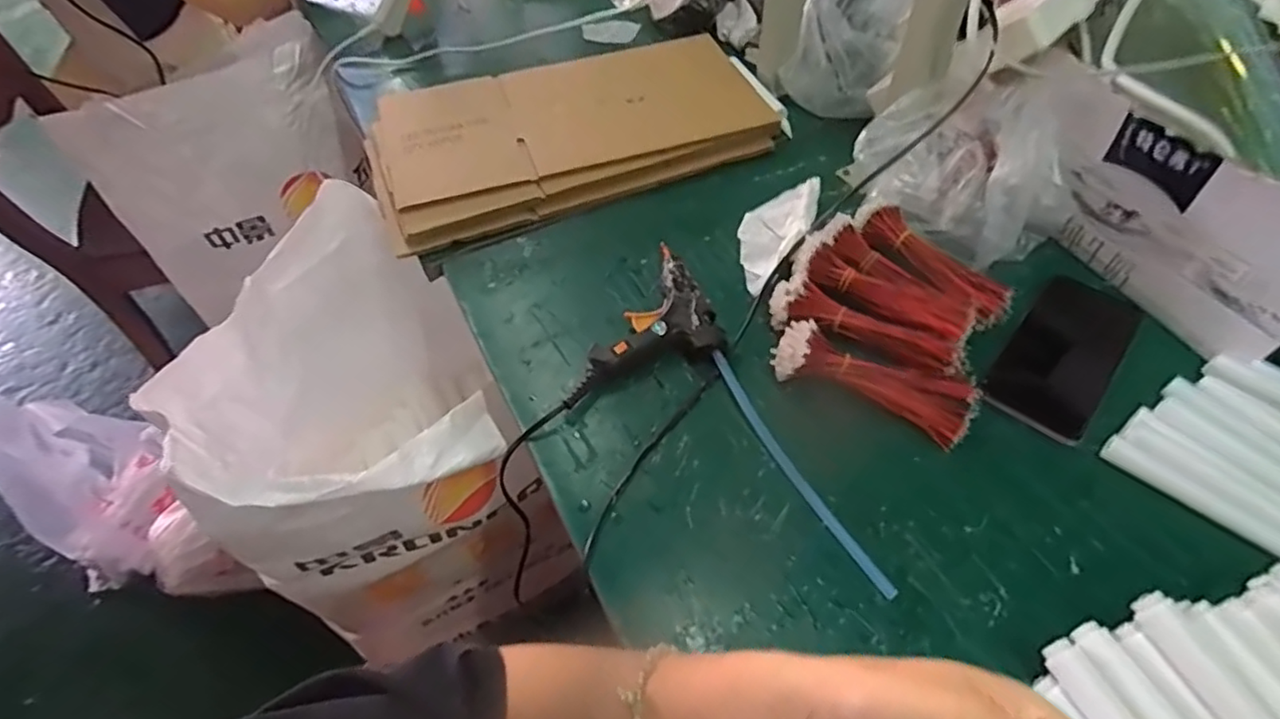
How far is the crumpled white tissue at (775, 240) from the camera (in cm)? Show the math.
Edge pixels: (820, 178), (744, 274)
Real size ~ 11.0 cm
Apparent size = sqrt((820 - 744)**2 + (274 - 178)**2) = 122 px
Focal length ~ 640 px
Distance = focal length * real size / apparent size = 640 * 11.0 / 122 = 57.7 cm
